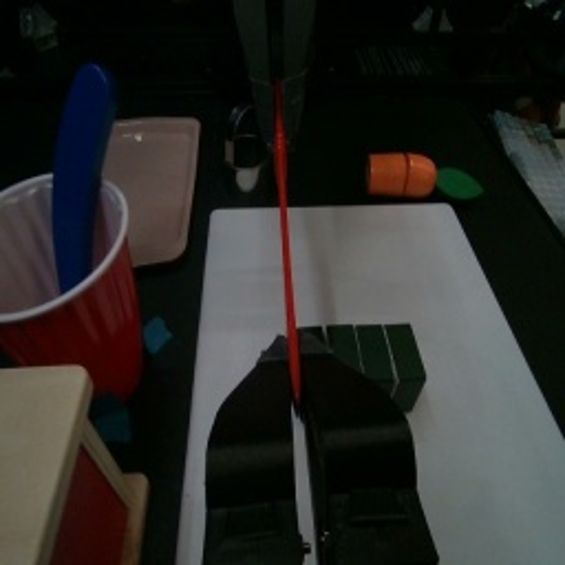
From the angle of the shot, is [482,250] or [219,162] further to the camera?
[219,162]

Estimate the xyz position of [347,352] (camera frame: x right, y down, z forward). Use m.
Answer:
(0.044, 0.035, 0.235)

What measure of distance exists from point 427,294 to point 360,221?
0.326 feet

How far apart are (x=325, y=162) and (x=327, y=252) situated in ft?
0.478

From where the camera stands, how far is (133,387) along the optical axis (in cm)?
25.7

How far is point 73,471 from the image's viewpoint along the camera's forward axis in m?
0.145

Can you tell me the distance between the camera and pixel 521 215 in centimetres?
39.2

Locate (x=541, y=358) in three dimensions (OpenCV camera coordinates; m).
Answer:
(0.214, 0.047, 0.280)

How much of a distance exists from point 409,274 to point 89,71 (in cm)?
28.7

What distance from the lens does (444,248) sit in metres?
0.358

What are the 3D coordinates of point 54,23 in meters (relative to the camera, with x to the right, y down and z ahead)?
(-0.412, -0.350, 0.604)

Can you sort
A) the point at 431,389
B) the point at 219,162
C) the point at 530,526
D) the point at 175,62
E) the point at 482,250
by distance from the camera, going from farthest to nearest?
1. the point at 175,62
2. the point at 219,162
3. the point at 482,250
4. the point at 431,389
5. the point at 530,526

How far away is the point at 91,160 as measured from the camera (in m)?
0.201

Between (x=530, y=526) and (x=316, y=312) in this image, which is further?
(x=316, y=312)

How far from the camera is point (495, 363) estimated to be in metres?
0.277

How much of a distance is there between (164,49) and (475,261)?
0.576 meters

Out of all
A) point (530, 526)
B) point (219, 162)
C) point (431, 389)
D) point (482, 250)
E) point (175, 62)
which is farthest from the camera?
point (175, 62)

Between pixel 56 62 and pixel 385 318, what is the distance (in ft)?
2.177

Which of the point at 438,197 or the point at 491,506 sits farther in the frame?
the point at 438,197

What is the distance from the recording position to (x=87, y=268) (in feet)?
0.727

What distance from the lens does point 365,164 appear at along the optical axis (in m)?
0.456

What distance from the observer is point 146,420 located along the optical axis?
0.250 metres

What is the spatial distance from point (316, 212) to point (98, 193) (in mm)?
236
